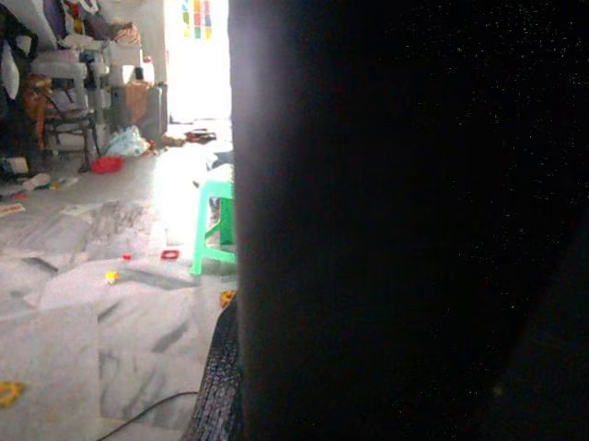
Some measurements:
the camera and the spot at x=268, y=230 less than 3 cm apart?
No.
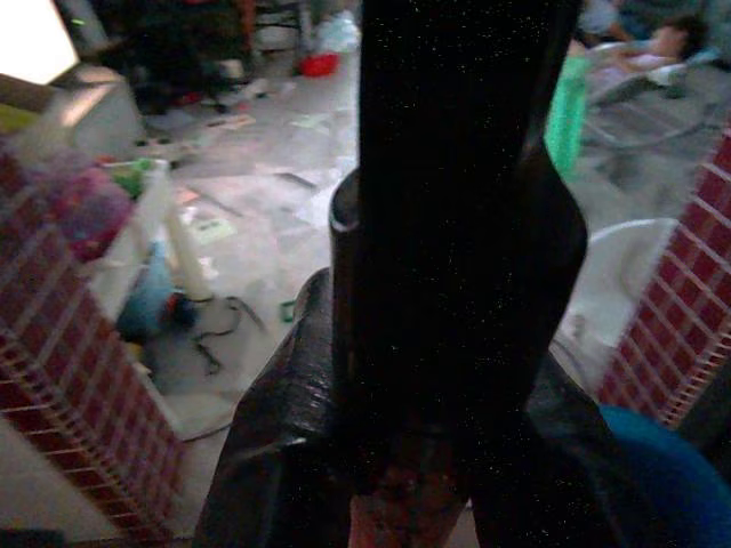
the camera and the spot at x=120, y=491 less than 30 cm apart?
No.
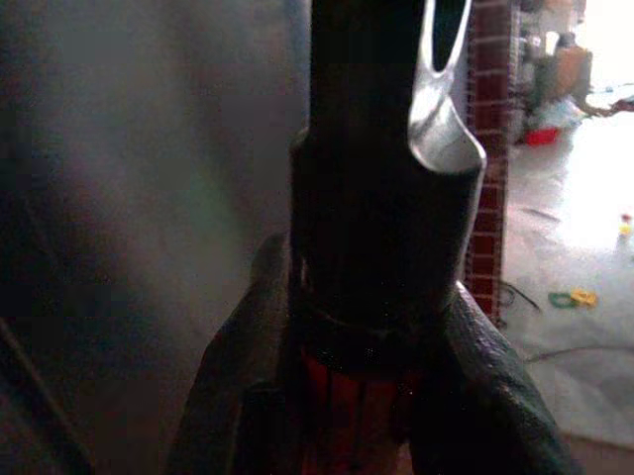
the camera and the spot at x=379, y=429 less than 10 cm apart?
Yes.
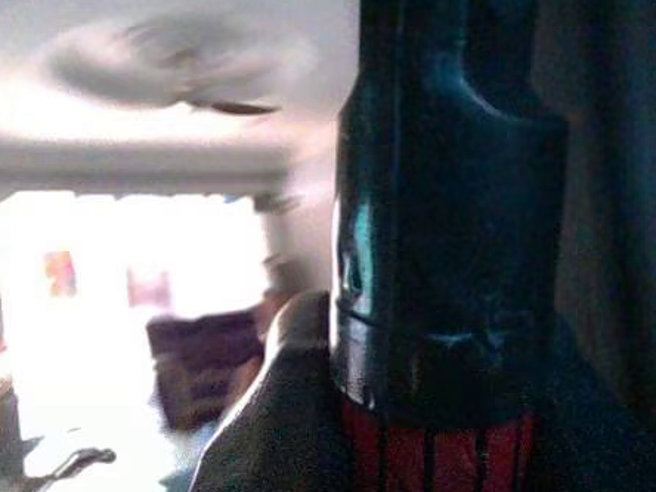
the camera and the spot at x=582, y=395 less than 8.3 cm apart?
Yes.
